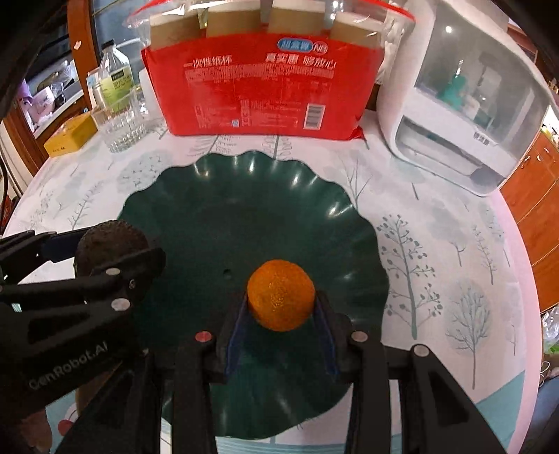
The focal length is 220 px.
Q1. I'm trying to tell which is farther from the camera, pixel (418, 176) or the orange at pixel (280, 294). Use a full sentence.
A1. In this photo, of pixel (418, 176) and the orange at pixel (280, 294), the more distant one is pixel (418, 176).

Q2. At what distance from the camera does pixel (300, 64) appear? Use a full sentence.
A2. The camera sees pixel (300, 64) at a depth of 16.7 cm.

Q3. Estimate the true distance between the orange at pixel (280, 294) and pixel (174, 177). Use a full sentence.
A3. Measured in 3D, the distance from the orange at pixel (280, 294) to pixel (174, 177) is 16.4 cm.

Q4. Estimate the distance between the camera and pixel (339, 63). Use a full sentence.
A4. Pixel (339, 63) sits 16.2 cm from the camera.

